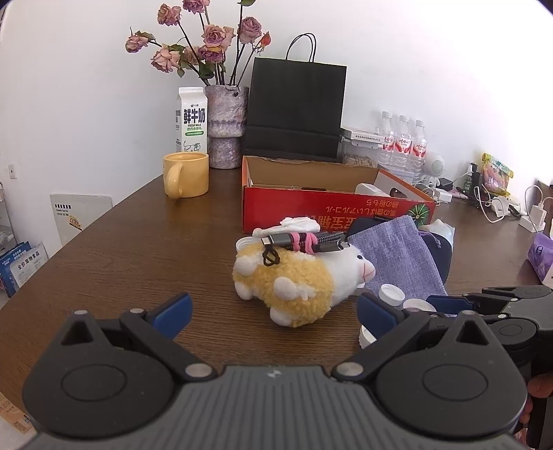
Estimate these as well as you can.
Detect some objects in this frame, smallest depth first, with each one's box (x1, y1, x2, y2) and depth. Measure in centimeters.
- plush hamster toy: [233, 243, 375, 327]; 19.7 cm
- white round cap: [378, 284, 405, 307]; 25.2 cm
- purple cloth: [348, 216, 447, 300]; 27.8 cm
- white round cap: [236, 236, 261, 251]; 32.5 cm
- red cardboard box: [242, 156, 435, 234]; 34.7 cm
- yellow mug: [163, 152, 209, 199]; 47.0 cm
- milk carton: [176, 87, 207, 153]; 59.6 cm
- stone vase: [205, 85, 249, 169]; 63.4 cm
- black paper bag: [244, 58, 346, 160]; 64.1 cm
- plastic water bottle: [412, 120, 427, 158]; 71.0 cm
- plastic water bottle: [395, 115, 413, 154]; 71.2 cm
- plastic water bottle: [380, 111, 396, 151]; 72.0 cm

